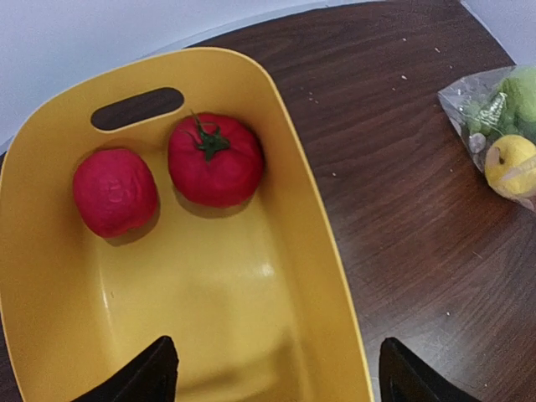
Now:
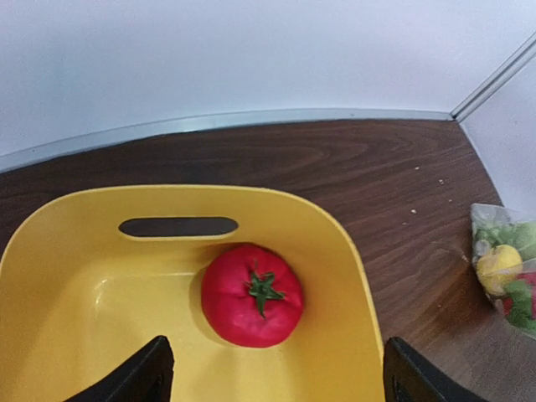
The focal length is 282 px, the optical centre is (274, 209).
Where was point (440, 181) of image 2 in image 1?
[436, 49]
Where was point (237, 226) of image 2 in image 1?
[182, 95]
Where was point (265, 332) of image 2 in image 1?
[220, 181]
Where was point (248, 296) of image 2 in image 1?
[198, 150]
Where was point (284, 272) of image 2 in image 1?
[234, 128]
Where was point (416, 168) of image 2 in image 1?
[404, 40]
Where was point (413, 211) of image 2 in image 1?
[403, 77]
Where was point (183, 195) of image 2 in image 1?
[123, 76]
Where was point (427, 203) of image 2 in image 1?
[421, 69]
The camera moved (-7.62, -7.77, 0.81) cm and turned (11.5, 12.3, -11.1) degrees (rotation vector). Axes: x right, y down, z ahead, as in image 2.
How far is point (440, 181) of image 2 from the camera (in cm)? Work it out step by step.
Match in image 1: (436, 49)
Lens distortion: too large to triangulate
Depth ≈ 41.9 cm
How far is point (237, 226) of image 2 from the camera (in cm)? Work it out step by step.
Match in image 1: (182, 95)
Lens distortion: too large to triangulate
Depth ≈ 19.3 cm
